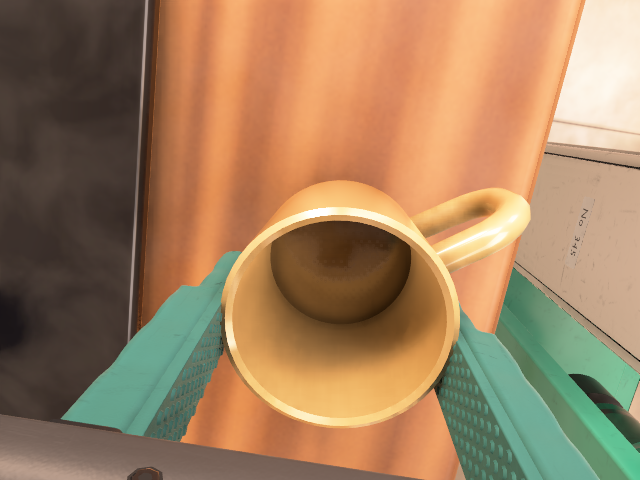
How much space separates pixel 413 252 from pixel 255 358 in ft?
0.27

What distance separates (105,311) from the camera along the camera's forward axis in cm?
25.5

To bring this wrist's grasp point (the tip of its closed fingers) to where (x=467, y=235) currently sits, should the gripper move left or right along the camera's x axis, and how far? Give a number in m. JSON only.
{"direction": "right", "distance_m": 0.041}

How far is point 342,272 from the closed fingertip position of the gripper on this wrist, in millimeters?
16

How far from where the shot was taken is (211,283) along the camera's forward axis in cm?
16.4

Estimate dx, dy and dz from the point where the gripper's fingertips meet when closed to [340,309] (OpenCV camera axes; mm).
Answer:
(4, 10, 18)

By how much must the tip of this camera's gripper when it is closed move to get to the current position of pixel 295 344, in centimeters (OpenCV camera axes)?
(-1.6, 2.0, -0.9)

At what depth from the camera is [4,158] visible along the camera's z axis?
0.771 feet

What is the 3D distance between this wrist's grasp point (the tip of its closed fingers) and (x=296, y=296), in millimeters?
25

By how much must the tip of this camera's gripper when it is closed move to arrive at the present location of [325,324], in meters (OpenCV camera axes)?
(-0.003, 0.017, 0.018)

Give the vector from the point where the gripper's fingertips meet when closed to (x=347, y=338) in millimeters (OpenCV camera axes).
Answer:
(6, 21, 6)

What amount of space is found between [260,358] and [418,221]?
8.4 cm

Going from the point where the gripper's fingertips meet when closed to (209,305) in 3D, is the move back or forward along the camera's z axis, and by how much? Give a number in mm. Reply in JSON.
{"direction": "back", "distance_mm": 59}

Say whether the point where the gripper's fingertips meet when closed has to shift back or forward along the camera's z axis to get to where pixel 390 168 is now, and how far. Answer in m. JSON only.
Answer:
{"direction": "forward", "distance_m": 0.041}

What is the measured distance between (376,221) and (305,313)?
3.81 inches

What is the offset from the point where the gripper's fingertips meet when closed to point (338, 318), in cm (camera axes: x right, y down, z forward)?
(0.3, 1.4, 1.9)

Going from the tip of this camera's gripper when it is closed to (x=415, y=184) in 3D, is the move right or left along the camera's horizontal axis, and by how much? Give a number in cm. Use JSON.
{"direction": "right", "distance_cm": 4.4}

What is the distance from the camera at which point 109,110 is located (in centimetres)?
22.7

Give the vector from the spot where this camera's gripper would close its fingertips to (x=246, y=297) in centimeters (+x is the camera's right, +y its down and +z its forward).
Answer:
(-3.2, -0.2, -3.4)

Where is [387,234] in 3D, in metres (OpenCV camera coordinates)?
(0.030, -0.002, 0.215)
